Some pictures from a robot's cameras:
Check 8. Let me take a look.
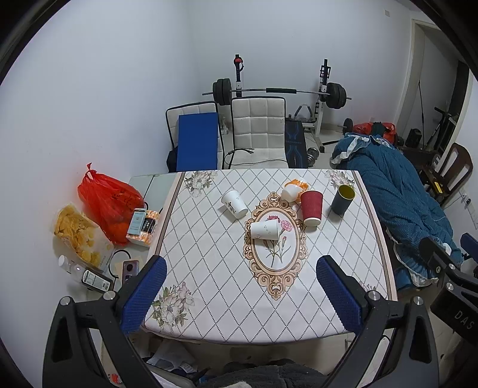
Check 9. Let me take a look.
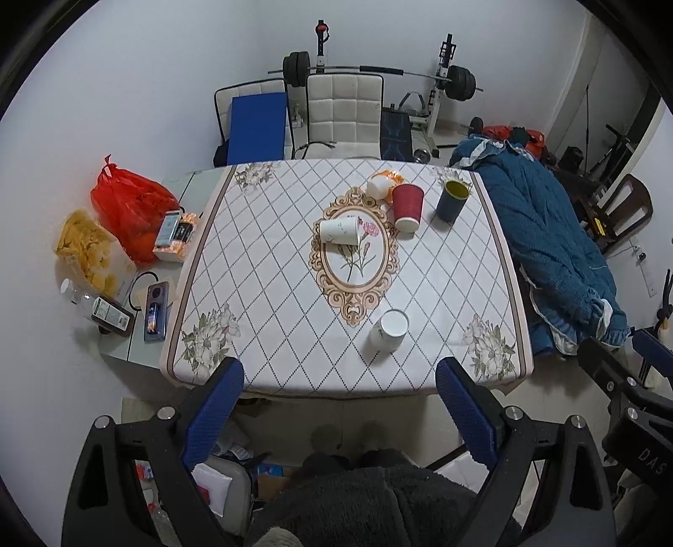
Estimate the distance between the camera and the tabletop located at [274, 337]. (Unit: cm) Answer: 54.1 centimetres.
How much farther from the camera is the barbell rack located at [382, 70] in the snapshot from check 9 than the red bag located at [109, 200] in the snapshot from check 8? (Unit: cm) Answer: 94.1 centimetres.
